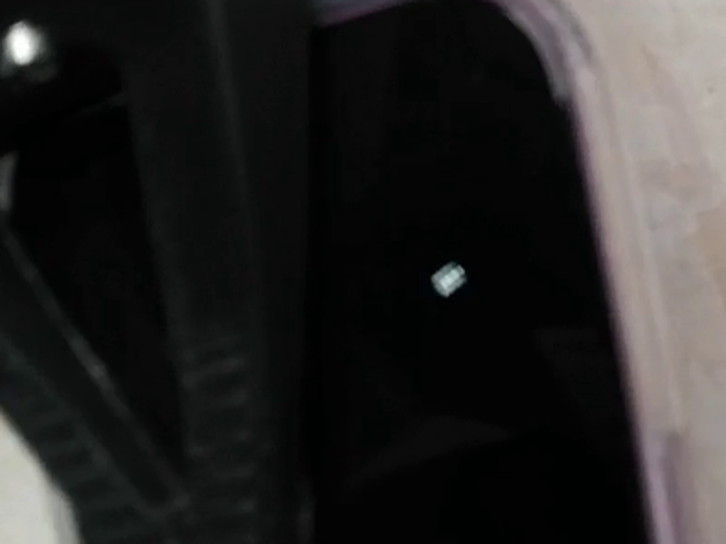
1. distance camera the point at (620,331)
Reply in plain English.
Roughly 7.7 centimetres.
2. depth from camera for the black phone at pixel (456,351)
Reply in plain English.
It's roughly 8.4 centimetres from the lens.
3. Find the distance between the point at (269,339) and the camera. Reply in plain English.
Close to 8.5 centimetres.
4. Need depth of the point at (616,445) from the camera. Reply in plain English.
Maybe 7.8 centimetres.
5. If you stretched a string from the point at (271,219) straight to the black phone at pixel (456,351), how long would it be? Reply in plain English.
That's roughly 2.0 centimetres.
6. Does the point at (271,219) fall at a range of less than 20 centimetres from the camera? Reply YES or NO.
YES
